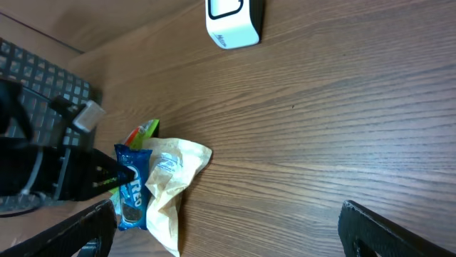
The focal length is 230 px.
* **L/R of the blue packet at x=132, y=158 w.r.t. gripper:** left
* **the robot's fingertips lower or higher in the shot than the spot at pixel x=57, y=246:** higher
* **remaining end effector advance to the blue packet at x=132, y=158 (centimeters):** 24.6
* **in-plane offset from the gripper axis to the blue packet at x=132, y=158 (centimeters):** 15.3 to the left, then 12.9 down
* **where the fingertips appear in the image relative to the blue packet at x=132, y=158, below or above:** below
